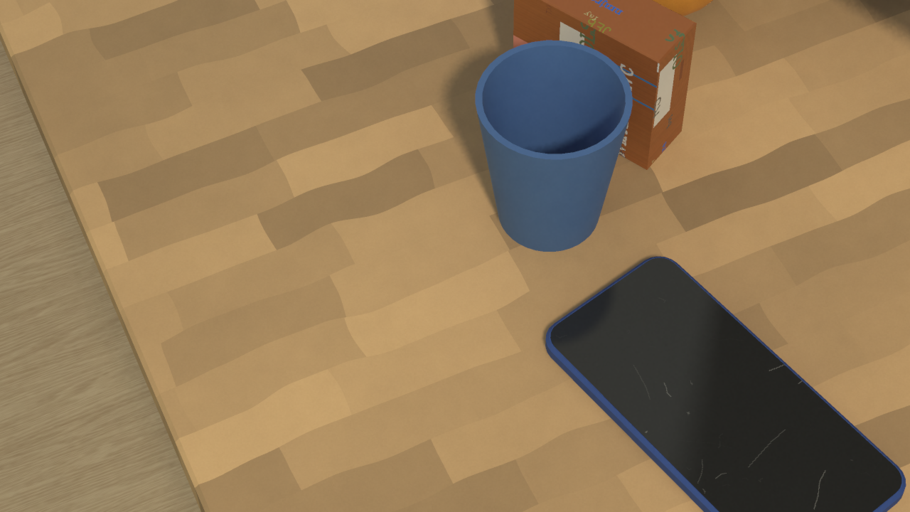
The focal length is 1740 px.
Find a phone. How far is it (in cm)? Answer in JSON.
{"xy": [716, 401], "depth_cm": 73.7}
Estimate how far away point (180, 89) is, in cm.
85.5
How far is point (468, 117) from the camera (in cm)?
84.2
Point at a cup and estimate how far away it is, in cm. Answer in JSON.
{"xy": [552, 119], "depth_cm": 79.3}
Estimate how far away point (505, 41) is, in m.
0.871
